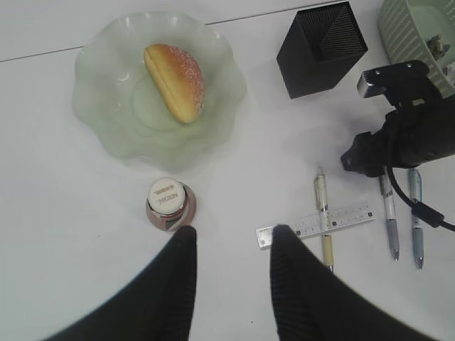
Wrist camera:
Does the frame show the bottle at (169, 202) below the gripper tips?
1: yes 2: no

2

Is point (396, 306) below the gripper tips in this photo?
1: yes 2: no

1

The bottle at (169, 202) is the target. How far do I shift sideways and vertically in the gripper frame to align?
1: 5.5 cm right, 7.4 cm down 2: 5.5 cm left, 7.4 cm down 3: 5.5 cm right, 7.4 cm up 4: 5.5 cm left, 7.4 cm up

2

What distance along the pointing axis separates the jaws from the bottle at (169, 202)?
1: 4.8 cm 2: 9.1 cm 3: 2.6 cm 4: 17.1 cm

4

